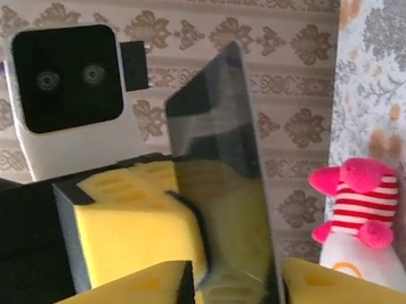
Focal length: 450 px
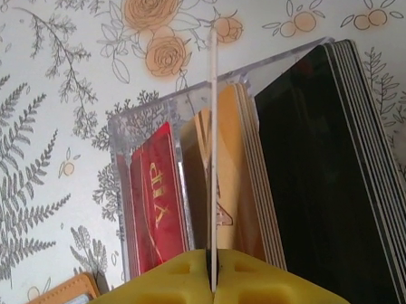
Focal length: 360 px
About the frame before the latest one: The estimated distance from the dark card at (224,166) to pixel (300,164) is 69.0 centimeters.
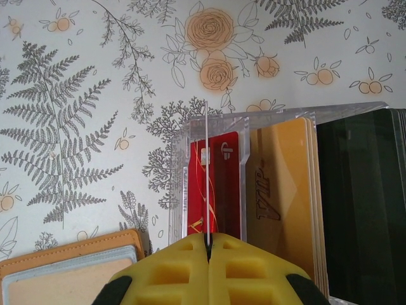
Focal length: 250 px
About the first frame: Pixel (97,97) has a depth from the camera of 18.6 centimeters.
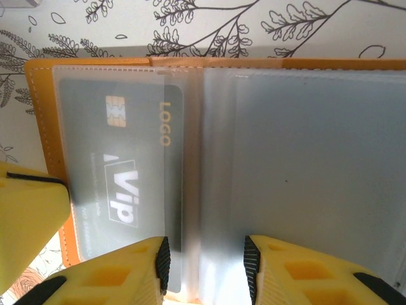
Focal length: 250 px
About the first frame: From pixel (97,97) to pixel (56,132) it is 2.2 centimeters.
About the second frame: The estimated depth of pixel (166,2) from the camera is 22.1 centimeters.
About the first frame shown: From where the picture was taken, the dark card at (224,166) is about 9.0 centimeters away.
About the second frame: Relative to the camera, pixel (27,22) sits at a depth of 25.3 centimeters.
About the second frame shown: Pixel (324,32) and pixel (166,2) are 10.0 centimeters apart.
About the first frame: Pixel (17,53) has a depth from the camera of 16.9 centimeters.
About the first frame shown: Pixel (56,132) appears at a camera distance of 18.2 centimeters.
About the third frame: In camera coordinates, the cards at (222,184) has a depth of 14.0 centimeters.
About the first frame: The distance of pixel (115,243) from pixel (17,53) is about 9.1 centimeters.
